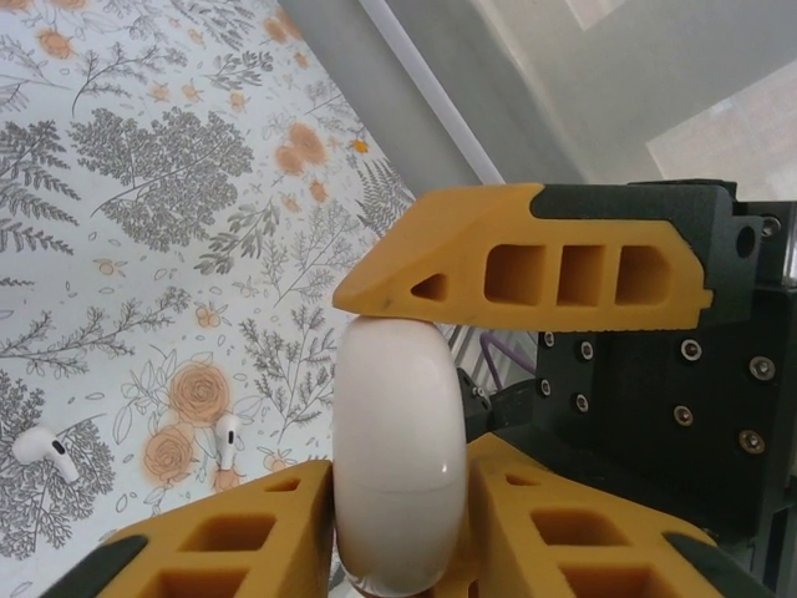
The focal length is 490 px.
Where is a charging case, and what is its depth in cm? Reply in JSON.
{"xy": [399, 461], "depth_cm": 7.0}
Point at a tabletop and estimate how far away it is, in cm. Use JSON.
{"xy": [150, 187], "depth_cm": 33.4}
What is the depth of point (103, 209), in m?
0.303
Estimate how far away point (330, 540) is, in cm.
8.7
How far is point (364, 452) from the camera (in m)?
0.071
